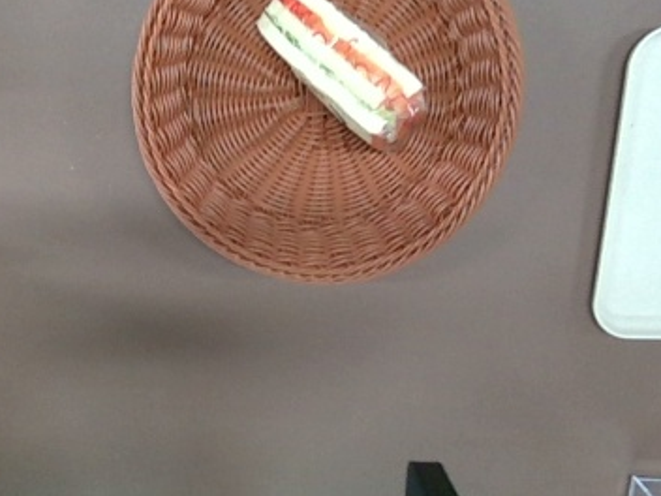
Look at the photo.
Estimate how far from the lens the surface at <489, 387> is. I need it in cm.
Approximately 69.2 cm
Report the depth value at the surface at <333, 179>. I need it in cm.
Approximately 61.5 cm
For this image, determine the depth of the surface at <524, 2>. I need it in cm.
Approximately 60.0 cm
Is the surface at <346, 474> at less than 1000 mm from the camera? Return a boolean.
True
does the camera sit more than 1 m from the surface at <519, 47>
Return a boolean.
False
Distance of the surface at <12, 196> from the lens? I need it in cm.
Approximately 61.2 cm
